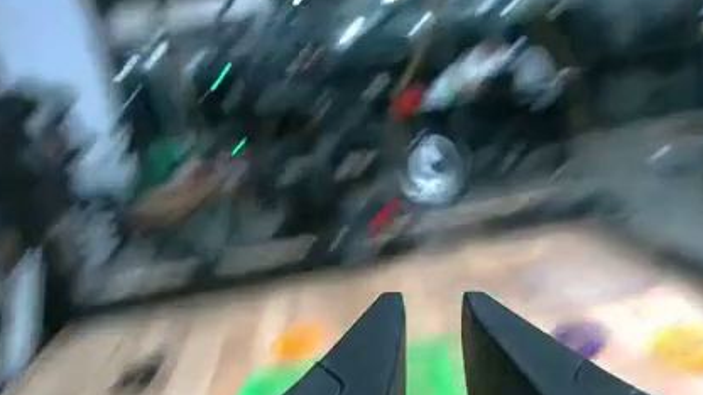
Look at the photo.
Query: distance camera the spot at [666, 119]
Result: Close to 3.773 m.
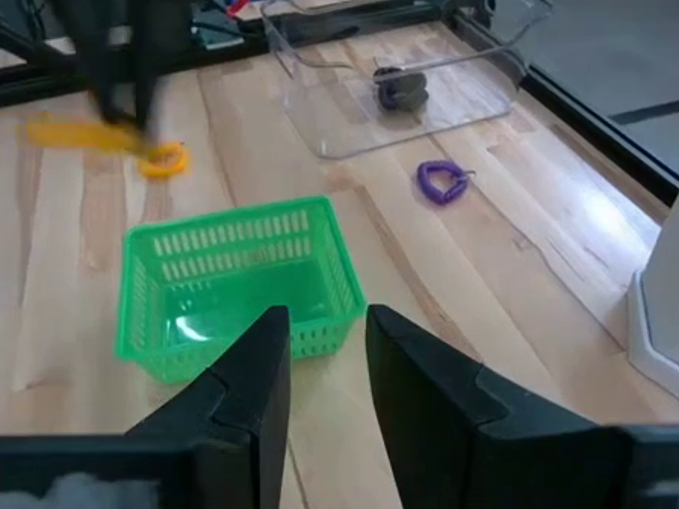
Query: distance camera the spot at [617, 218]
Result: Close to 0.433 m.
